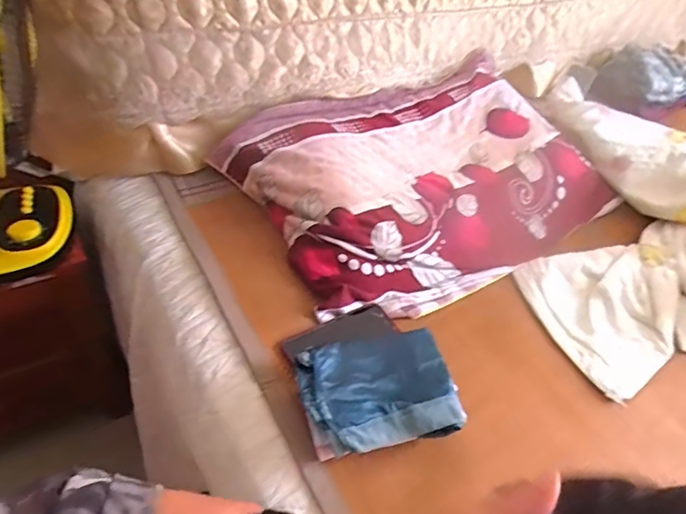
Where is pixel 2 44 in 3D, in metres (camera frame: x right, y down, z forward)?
(-0.397, -0.248, 0.578)

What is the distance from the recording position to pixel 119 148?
2.714 ft

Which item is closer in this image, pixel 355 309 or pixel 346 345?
pixel 346 345

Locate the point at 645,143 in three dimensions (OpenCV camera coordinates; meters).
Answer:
(0.585, -0.218, 0.956)

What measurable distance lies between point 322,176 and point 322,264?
14.7 centimetres

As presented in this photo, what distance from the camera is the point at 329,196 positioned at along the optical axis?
2.517 feet

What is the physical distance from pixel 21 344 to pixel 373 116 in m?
0.74

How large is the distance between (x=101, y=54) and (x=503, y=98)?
0.72 metres

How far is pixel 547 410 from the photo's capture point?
648 mm

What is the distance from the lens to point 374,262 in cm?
73.5

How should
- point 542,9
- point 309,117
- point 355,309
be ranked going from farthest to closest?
1. point 542,9
2. point 309,117
3. point 355,309

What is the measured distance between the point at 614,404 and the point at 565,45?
0.91 metres

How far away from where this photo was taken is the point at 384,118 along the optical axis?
927 millimetres

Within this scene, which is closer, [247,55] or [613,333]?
[613,333]

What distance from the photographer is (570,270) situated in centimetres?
80.5

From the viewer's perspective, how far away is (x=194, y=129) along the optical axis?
0.83m

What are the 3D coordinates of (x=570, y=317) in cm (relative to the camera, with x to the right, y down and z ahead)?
(34.1, 9.1, 74.2)

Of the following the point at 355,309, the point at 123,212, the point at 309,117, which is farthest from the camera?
the point at 309,117

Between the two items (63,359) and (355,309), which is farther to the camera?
(63,359)

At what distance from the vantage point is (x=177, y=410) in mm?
630

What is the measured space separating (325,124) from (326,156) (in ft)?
0.25

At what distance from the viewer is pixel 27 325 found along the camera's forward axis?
83.1cm

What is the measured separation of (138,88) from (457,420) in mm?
651
